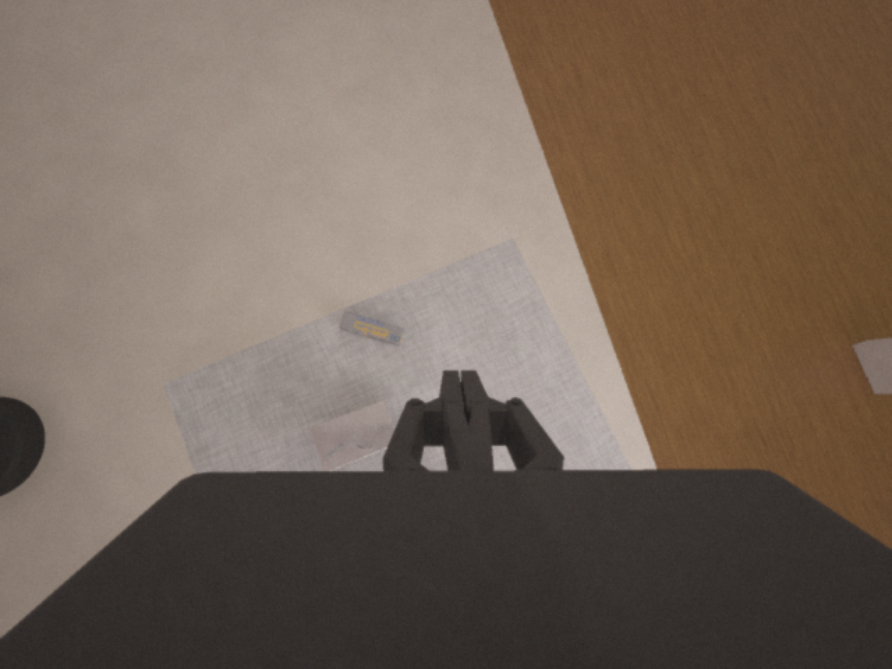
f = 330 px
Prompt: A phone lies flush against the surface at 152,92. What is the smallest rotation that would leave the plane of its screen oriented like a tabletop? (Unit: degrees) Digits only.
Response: 0

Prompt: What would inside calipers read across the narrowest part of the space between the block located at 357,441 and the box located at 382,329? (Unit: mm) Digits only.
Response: 53

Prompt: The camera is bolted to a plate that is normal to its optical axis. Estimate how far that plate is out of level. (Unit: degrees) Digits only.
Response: 11

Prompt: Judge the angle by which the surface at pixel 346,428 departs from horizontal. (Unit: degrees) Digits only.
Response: 1

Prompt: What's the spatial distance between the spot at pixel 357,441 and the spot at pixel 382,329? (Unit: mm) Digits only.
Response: 108

